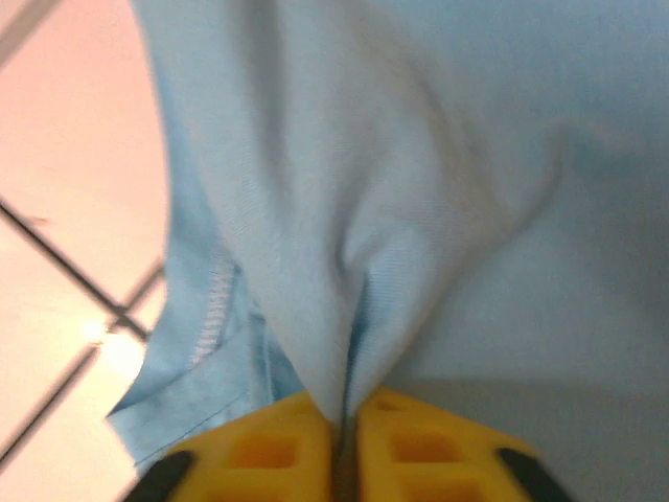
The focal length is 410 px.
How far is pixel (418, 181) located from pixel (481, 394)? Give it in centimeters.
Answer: approximately 6.3 centimeters
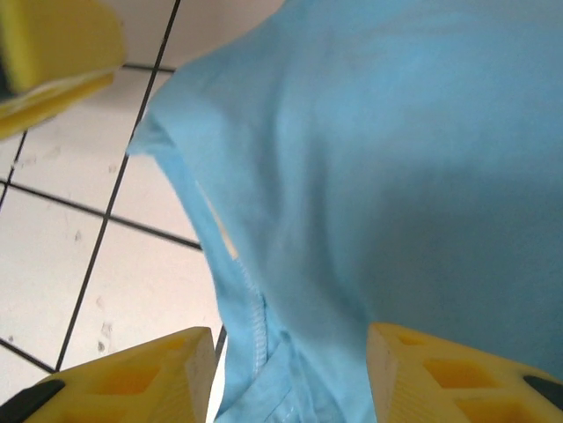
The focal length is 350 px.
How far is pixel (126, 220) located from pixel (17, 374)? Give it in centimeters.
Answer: approximately 12.2 centimeters
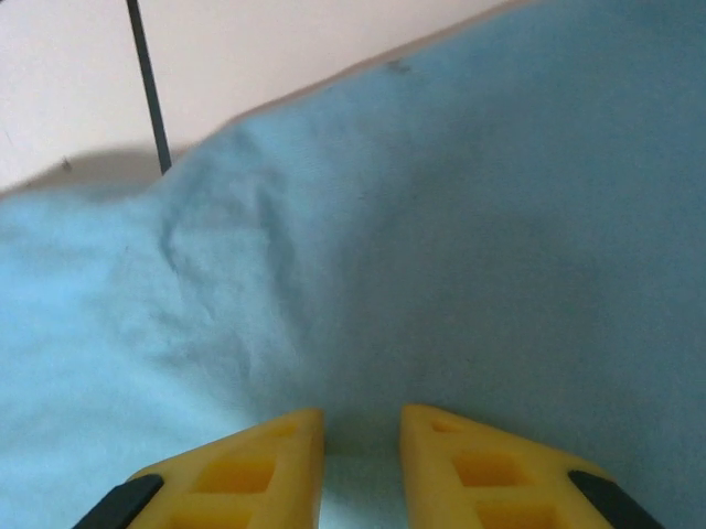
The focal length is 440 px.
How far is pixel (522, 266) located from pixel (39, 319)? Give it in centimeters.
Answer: approximately 13.6 centimeters
